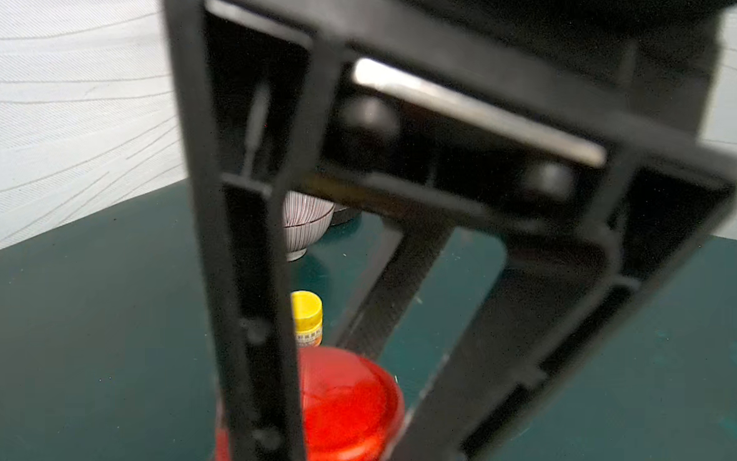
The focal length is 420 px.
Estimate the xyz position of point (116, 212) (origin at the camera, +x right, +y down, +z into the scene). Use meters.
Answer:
(-0.326, -0.021, 0.505)

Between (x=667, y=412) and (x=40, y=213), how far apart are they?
2.045ft

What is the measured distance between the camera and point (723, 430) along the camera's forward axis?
0.304 m

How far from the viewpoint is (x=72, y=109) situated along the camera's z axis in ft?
1.517

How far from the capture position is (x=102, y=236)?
458 millimetres

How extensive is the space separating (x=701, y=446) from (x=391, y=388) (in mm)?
310

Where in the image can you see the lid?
(341, 407)

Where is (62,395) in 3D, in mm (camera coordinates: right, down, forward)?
(-221, 111, 277)

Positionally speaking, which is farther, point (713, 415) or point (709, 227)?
point (713, 415)

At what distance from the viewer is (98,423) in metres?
0.262

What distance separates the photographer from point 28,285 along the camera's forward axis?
1.232ft

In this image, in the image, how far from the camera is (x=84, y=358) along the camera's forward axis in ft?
1.008

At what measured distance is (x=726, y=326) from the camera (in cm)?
39.3

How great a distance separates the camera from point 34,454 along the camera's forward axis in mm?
240

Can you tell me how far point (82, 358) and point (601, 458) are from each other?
0.371 metres

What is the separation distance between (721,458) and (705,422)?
0.026 meters
